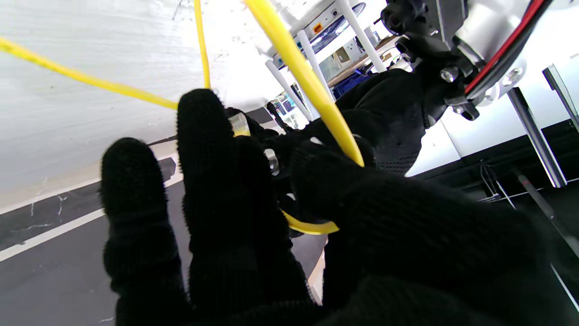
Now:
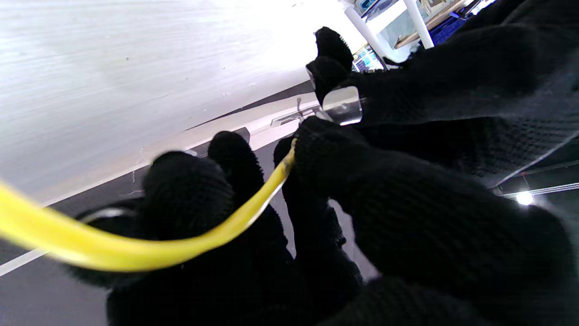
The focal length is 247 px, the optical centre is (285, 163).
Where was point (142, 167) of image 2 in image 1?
[46, 198]
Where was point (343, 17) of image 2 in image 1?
[264, 67]
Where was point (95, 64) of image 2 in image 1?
[17, 90]
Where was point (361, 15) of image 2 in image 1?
[278, 68]
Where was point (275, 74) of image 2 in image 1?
hidden
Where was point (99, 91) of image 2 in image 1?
[13, 115]
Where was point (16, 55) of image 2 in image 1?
out of view
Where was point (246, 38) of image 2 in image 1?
[175, 77]
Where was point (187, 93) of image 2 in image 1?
[109, 122]
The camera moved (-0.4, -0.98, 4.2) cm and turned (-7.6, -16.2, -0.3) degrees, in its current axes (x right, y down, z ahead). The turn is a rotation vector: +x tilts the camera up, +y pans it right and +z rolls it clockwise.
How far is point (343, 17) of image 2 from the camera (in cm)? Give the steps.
Match in image 1: (264, 67)
Lens distortion: small
Corrected for the turn = (264, 67) rotated by (7.6, 16.2, 0.3) degrees = (336, 25)
Parallax in y = 25 - 17 = 8 px, too small to triangulate
Depth by eye ≈ 43.7 cm
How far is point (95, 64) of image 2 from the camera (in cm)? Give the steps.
Match in image 1: (17, 90)
Lens distortion: too large to triangulate
Depth by eye ≈ 18.6 cm
